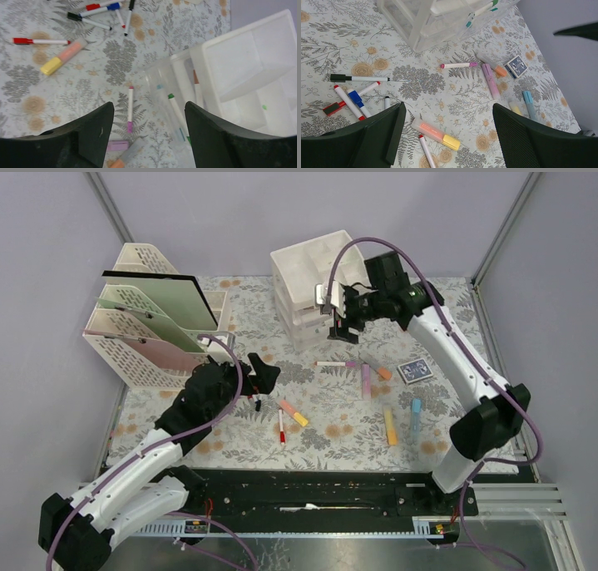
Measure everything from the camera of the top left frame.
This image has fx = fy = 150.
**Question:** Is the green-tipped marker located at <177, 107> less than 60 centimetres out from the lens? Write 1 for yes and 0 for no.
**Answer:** 1

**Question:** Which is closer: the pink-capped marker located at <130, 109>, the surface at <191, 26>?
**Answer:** The pink-capped marker located at <130, 109> is closest.

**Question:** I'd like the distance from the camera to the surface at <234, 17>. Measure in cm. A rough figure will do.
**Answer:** 56 centimetres from the camera.

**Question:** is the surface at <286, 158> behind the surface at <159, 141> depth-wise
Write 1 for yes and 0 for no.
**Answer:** 0

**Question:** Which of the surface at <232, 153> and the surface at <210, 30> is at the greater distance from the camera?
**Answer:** The surface at <210, 30> is the farther one.

